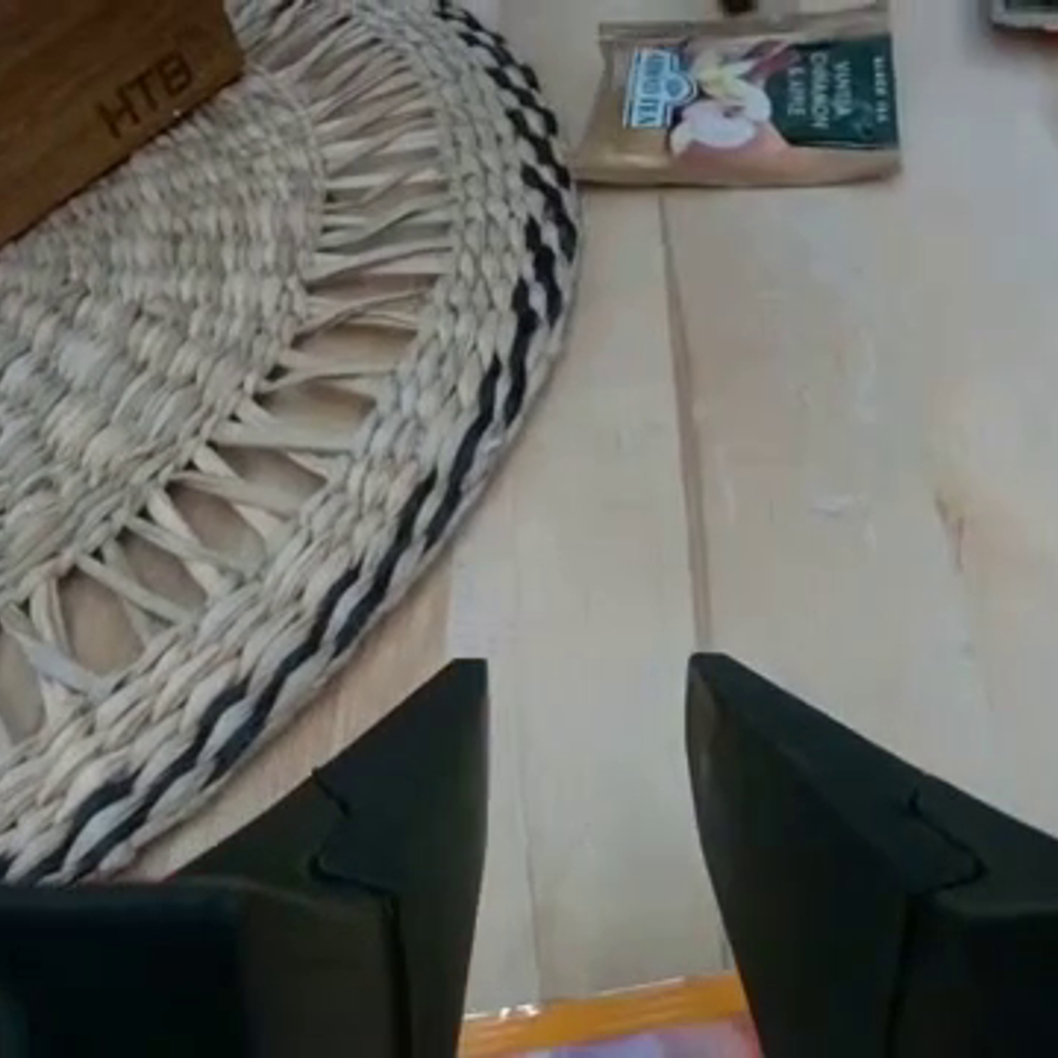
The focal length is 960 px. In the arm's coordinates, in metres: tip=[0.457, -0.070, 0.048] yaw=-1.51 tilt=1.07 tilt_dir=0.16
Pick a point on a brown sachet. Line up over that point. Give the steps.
Brown sachet: at (745, 101)
Spot straight below the gripper: (621, 857)
Offset right in the picture ≈ 0.047 m
Offset up in the picture ≈ 0.185 m
Picture right, in the arm's axes = (cos(yaw), sin(yaw)) = (cos(-1.51), sin(-1.51)) = (0.061, -0.998)
Picture up, in the arm's axes = (-sin(yaw), cos(yaw)) = (0.998, 0.061)
Move = offset right × picture right + offset up × picture up = 0.047 × (0.061, -0.998) + 0.185 × (0.998, 0.061) = (0.187, -0.036) m
New position = tip + move = (0.457, -0.070) + (0.187, -0.036) = (0.644, -0.106) m
Length of the move = √(0.187² + (-0.036)²) = 0.190 m
Lined up before moving (within 0.02 m)? 0.190 ≥ 0.02, so no
